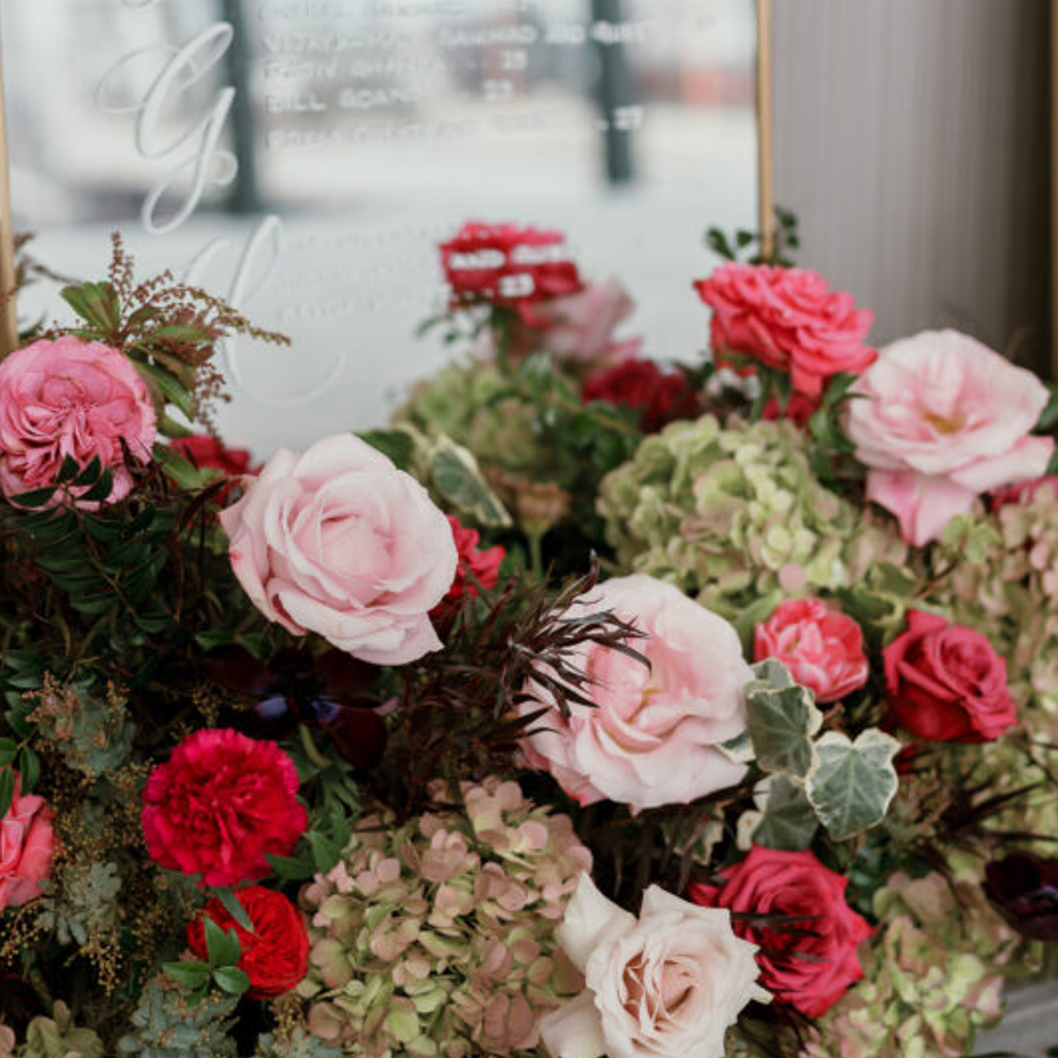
| the pale pink rose bloom seen at 644,704 width | 9.4 centimetres |
| approx. length of the small red flower seen at 262,941 | 4.9 centimetres |
| the green hydrangea seen at 443,937 z-depth | 108.5 centimetres |
| the pale pink rose bloom seen at 644,704 z-depth | 110.0 centimetres |
